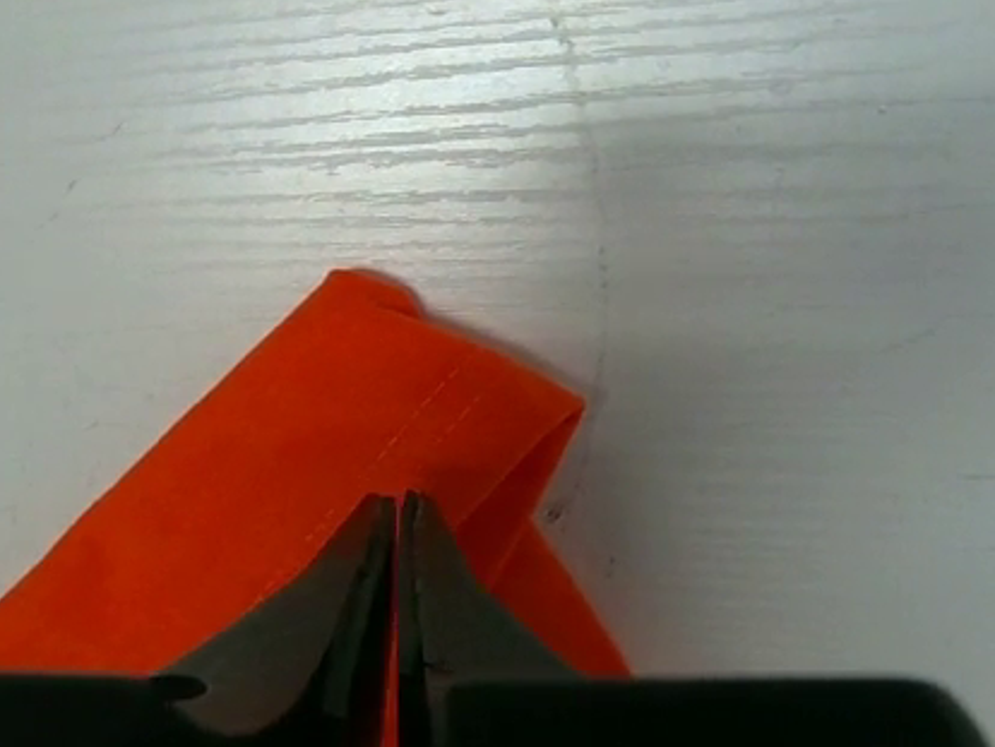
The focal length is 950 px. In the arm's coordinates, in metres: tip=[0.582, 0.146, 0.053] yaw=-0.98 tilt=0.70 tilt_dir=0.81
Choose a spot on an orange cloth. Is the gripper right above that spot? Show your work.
Orange cloth: at (359, 399)
Going straight down, the gripper lands at: (427, 480)
Gap right in the picture ≈ -0.014 m
Gap up in the picture ≈ 0.014 m
Picture right, in the arm's axes = (cos(yaw), sin(yaw)) = (cos(-0.98), sin(-0.98)) = (0.557, -0.830)
Picture up, in the arm's axes = (-sin(yaw), cos(yaw)) = (0.830, 0.557)
Move = gap right · picture right + gap up · picture up = -0.014 · (0.557, -0.830) + 0.014 · (0.830, 0.557) = (0.004, 0.019) m
New position = tip + move = (0.582, 0.146) + (0.004, 0.019) = (0.586, 0.165) m
Length of the move = √(0.004² + 0.019²) = 0.019 m
Lined up (within 0.02 m)? 0.019 < 0.02, so yes
